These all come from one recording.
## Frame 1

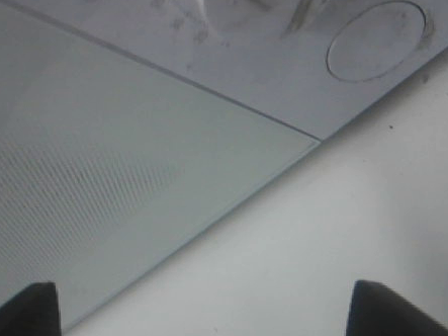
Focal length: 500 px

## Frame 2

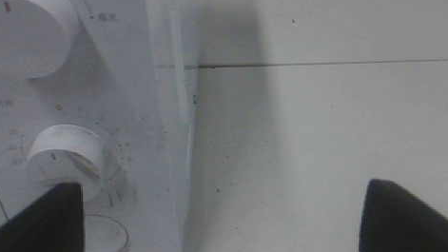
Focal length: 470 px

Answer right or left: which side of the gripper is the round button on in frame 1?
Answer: Right.
